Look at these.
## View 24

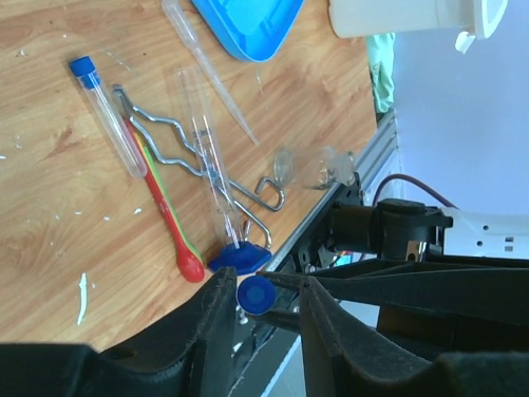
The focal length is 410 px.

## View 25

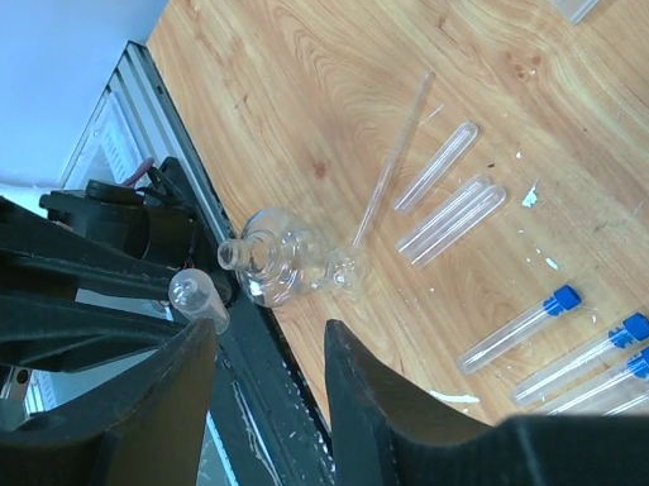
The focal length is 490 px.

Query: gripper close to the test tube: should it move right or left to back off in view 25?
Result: left
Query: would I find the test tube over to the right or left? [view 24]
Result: left
